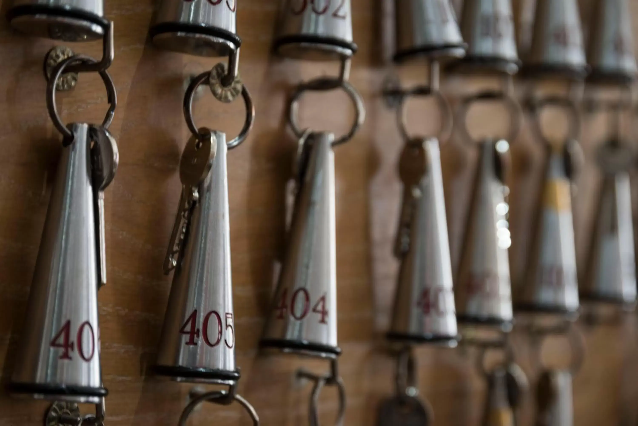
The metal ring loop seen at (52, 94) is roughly 2.6 cm across.
